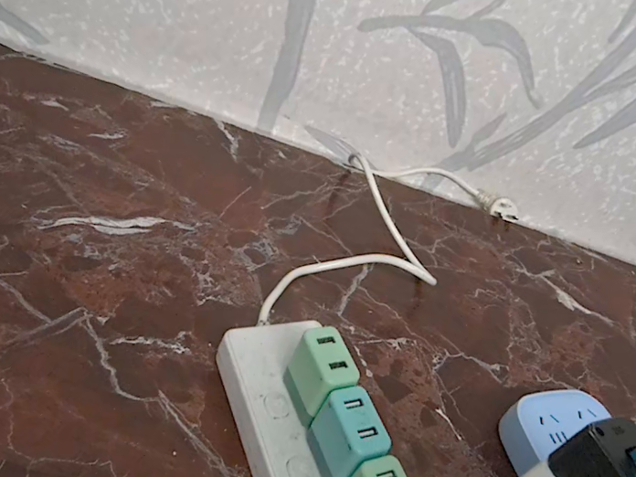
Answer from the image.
[request] Which side of the blue square socket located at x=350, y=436 is the inner side, facing the cyan plug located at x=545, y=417, in the image, left or right?
[reply] right
[request] Should a gripper that must stay clear of the cyan plug avoid moving left from the blue square socket, as seen by the camera?
[reply] no
